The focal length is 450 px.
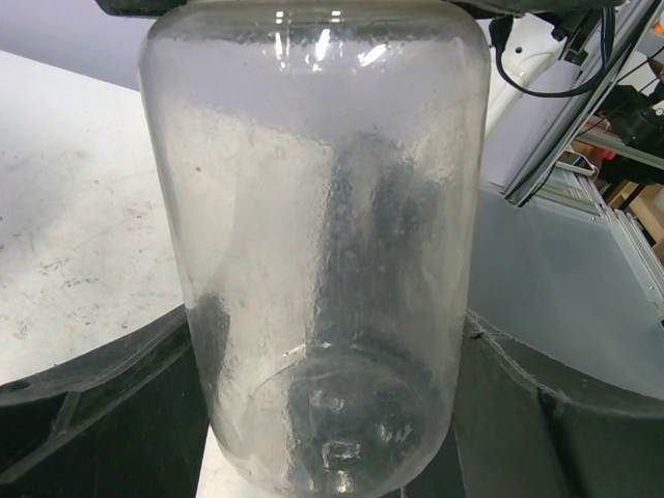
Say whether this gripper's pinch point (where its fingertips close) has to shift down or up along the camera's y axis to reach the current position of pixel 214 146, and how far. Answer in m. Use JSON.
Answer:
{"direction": "up", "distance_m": 0.036}

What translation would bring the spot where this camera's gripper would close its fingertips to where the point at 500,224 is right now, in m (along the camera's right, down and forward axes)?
(0.281, -0.059, 0.588)

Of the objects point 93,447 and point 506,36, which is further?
point 506,36

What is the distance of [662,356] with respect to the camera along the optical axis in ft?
2.061

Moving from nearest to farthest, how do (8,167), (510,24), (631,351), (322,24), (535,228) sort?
(322,24) → (510,24) → (8,167) → (631,351) → (535,228)

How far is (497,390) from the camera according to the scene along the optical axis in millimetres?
89

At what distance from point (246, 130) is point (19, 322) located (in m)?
0.427

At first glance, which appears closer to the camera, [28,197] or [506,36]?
[506,36]

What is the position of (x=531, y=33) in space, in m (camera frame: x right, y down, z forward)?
(0.196, -0.211, 0.433)

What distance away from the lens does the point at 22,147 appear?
21.52 inches

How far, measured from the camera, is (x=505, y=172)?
0.794 m

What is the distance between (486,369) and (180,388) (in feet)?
0.238

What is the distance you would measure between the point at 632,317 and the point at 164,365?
0.761m

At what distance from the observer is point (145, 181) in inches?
22.36

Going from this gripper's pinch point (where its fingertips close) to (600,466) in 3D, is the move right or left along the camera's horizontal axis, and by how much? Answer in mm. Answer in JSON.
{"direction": "right", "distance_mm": 34}

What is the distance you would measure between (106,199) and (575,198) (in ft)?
2.755

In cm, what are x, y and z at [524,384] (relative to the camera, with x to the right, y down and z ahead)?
(3.4, 2.4, 7.7)

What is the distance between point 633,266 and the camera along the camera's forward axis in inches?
30.56

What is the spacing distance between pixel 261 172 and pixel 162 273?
0.436 metres

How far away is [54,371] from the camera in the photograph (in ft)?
0.275

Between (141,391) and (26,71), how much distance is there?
2.449 feet

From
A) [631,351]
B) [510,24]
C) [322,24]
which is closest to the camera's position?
[322,24]

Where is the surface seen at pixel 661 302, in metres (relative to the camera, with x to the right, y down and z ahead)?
(0.539, 0.087, 0.710)

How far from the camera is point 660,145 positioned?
49.92 inches

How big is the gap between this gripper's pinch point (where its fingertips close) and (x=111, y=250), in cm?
40.5

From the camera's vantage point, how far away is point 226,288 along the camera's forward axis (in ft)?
0.297

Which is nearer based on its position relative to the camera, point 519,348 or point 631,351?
point 519,348
